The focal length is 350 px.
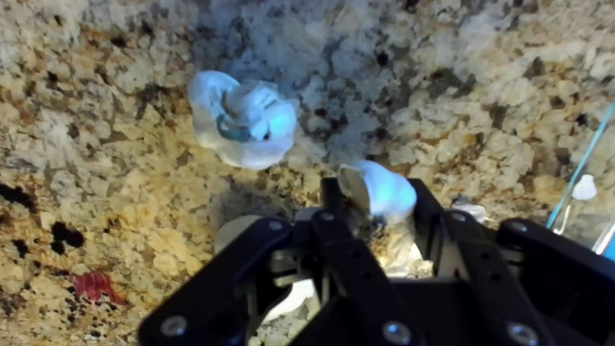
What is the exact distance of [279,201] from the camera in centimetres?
20.7

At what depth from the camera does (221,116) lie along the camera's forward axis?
160mm

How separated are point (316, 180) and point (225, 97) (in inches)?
2.73

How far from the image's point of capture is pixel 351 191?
15.3cm

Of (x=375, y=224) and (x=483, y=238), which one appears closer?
(x=483, y=238)

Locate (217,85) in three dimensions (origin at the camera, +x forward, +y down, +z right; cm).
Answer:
(16.0, -4.0, -4.2)

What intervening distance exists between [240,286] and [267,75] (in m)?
0.115

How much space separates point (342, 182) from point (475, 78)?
0.083 meters

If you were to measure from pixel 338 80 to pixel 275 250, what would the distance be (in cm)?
9.8

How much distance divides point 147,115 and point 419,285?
6.61 inches

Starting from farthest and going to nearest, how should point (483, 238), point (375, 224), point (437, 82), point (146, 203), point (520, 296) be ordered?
point (146, 203) > point (437, 82) > point (375, 224) > point (483, 238) > point (520, 296)

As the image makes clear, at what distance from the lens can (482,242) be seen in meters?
0.106

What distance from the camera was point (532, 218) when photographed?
0.635ft

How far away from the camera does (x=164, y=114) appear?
0.638 feet

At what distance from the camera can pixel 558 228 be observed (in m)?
0.194

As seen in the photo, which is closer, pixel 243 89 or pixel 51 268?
pixel 243 89

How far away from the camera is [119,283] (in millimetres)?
246

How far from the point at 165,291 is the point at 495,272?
8.63 inches

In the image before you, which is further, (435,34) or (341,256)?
(435,34)

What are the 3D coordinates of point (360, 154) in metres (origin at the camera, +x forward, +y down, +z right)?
(0.191, -0.011, 0.028)

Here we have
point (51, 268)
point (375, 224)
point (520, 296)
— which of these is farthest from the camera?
point (51, 268)

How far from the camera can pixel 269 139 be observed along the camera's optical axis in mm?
162

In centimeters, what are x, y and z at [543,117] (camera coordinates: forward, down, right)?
(17.3, -2.8, 11.4)
